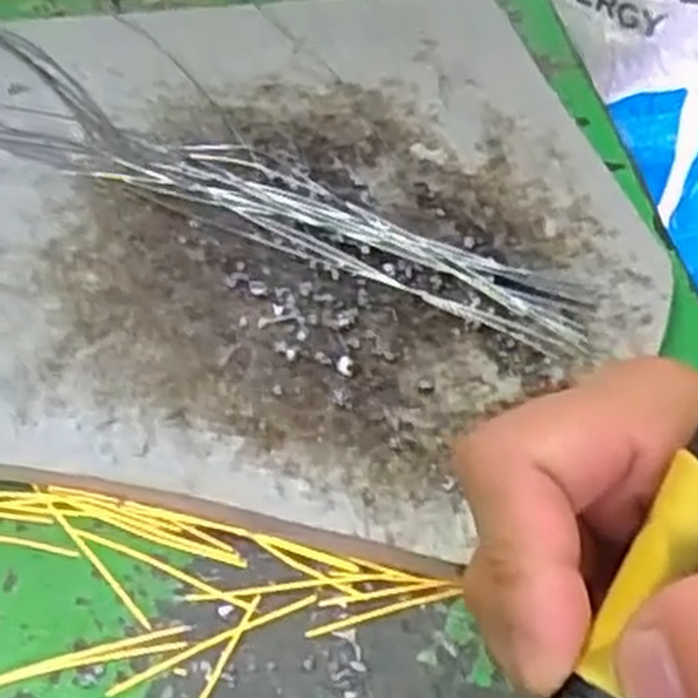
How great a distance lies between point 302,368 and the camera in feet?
0.95

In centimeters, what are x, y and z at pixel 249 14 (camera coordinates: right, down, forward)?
(-4.2, -14.0, 42.9)

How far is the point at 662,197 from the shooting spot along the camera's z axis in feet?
2.34

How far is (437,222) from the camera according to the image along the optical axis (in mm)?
334

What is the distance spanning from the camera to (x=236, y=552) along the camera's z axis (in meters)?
0.26

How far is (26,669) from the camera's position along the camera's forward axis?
237 mm

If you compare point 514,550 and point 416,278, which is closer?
point 514,550

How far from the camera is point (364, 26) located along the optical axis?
16.58 inches

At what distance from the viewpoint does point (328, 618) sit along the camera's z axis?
0.25 m

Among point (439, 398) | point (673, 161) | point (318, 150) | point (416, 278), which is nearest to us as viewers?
point (439, 398)

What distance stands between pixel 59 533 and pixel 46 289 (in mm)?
81

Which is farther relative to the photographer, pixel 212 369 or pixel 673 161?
pixel 673 161

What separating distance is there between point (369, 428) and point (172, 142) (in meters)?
0.15

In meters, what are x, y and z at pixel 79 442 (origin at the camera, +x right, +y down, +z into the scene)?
(-0.070, 0.024, 0.269)

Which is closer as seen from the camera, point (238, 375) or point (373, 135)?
point (238, 375)

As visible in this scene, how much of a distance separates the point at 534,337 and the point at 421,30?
0.18 metres

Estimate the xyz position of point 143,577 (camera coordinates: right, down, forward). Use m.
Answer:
(-0.050, 0.056, 0.255)

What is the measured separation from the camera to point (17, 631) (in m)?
0.24

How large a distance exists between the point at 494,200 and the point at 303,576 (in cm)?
15.1

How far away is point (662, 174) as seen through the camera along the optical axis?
70.4cm

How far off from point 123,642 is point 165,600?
0.01 metres

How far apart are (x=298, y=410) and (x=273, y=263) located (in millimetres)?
59

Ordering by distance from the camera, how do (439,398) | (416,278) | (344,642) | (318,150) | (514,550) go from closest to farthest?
(514,550) → (344,642) → (439,398) → (416,278) → (318,150)
